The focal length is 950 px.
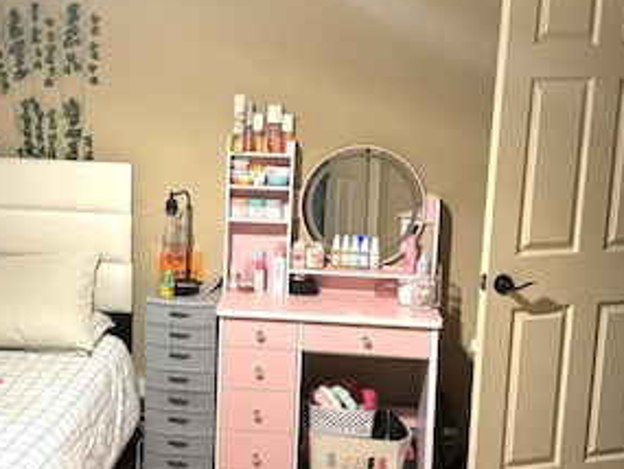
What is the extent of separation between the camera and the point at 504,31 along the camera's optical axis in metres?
3.25

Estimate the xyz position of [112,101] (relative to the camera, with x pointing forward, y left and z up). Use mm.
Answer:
(3897, 833, 556)

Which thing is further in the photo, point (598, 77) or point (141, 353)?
point (141, 353)

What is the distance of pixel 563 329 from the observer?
11.5ft

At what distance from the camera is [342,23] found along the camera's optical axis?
383 cm

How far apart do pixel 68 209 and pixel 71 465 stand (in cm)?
131

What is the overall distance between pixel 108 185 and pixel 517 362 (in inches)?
67.6

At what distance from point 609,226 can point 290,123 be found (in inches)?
48.7

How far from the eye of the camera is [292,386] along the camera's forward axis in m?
3.58

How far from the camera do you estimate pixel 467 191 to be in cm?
393

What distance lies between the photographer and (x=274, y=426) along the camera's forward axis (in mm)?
3598

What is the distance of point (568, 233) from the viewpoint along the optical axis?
135 inches

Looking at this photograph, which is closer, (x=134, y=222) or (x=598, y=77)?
(x=598, y=77)

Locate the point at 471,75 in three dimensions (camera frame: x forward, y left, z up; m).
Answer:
(3.87, -0.62, 0.63)

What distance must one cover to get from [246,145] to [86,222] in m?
0.73

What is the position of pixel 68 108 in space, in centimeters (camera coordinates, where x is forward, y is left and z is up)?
(389, 102, 53)

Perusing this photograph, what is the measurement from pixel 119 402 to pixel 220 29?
5.06 ft

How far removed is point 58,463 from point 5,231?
4.55ft

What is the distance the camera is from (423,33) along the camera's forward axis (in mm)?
3834

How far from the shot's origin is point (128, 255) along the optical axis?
3869mm
